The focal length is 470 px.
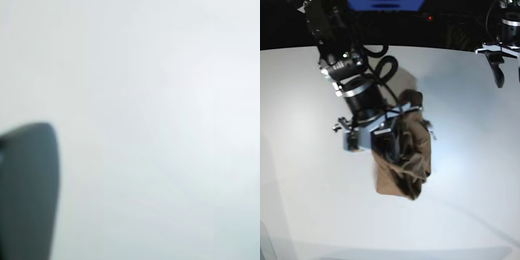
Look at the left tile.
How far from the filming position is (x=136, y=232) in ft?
0.709

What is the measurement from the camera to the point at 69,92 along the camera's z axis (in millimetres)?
265

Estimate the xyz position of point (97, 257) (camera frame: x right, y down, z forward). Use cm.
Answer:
(-1.5, 5.8, 21.3)

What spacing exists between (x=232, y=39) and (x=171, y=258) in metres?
0.130

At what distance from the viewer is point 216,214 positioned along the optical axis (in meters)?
0.213

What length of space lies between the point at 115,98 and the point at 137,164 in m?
0.042

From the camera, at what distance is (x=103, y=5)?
11.62 inches

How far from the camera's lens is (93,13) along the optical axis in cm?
29.3

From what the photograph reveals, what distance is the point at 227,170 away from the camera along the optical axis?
0.737 feet

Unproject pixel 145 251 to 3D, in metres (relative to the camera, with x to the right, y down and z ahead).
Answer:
(0.007, 0.056, 0.210)

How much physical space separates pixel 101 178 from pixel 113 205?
1.7 centimetres

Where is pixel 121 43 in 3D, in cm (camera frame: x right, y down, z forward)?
(-0.4, -4.8, 27.8)

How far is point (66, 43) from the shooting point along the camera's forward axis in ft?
0.931

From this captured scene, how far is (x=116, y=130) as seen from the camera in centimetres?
24.7

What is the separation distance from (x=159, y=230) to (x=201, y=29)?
0.122m

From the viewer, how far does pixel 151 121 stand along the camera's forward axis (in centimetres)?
24.7
